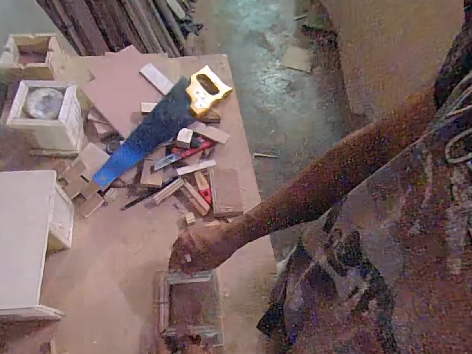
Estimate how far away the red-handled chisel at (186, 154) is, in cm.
69.2
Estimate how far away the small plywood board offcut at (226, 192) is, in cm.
66.7
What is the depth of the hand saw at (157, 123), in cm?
70.9
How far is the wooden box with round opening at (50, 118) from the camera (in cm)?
67.3
